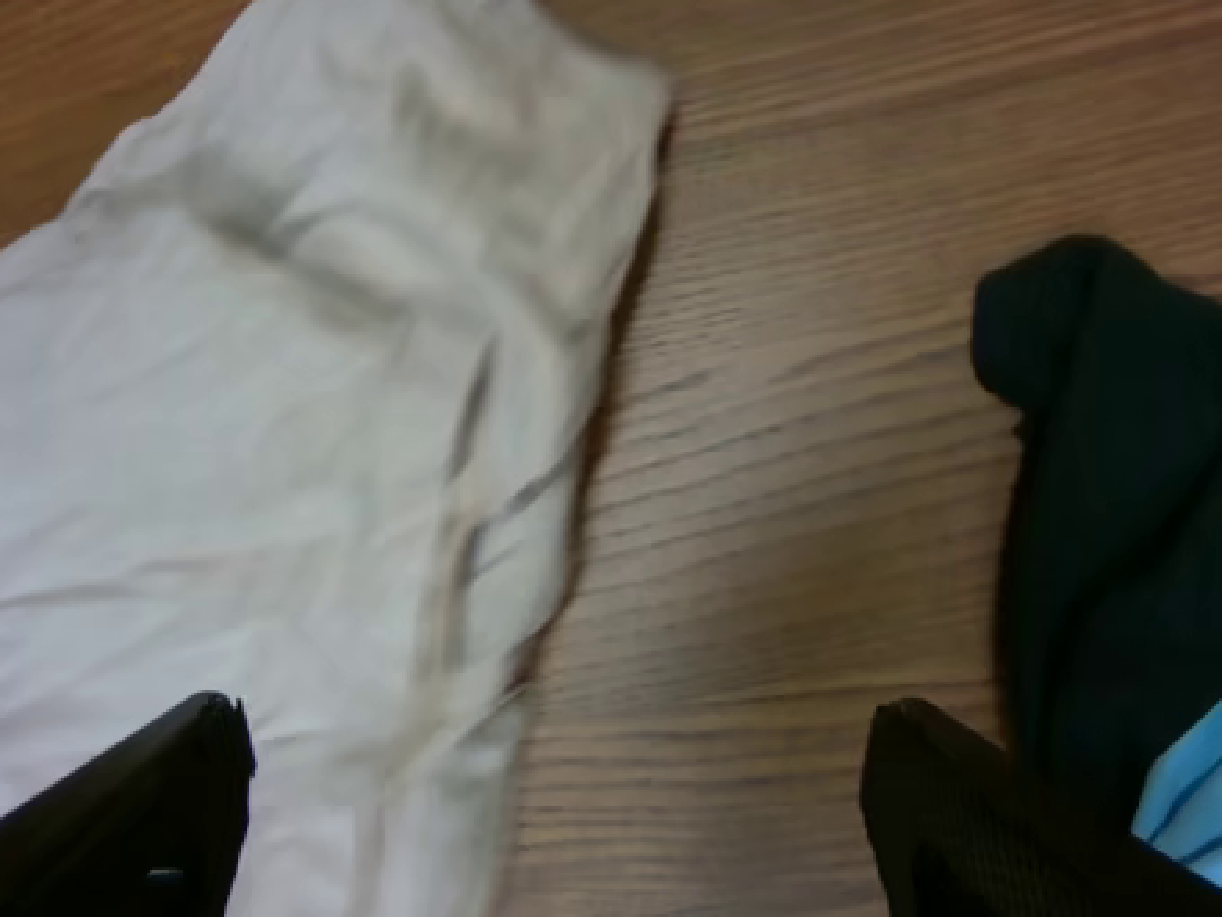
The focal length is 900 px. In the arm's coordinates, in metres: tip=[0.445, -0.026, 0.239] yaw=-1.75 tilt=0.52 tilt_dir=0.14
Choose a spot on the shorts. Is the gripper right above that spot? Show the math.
Shorts: pixel (231, 475)
Where the gripper would land: (673, 549)
Gap right in the picture ≈ -0.175 m
Gap up in the picture ≈ 0.027 m
Picture right, in the arm's axes = (cos(yaw), sin(yaw)) = (cos(-1.75), sin(-1.75)) = (-0.178, -0.984)
Picture up, in the arm's axes = (-sin(yaw), cos(yaw)) = (0.984, -0.178)
Move = gap right · picture right + gap up · picture up = -0.175 · (-0.178, -0.984) + 0.027 · (0.984, -0.178) = (0.058, 0.167) m
New position = tip + move = (0.445, -0.026) + (0.058, 0.167) = (0.503, 0.141) m
Distance to move = √(0.058² + 0.167²) = 0.177 m
Lined up (within 0.02 m)? 0.177 ≥ 0.02, so no
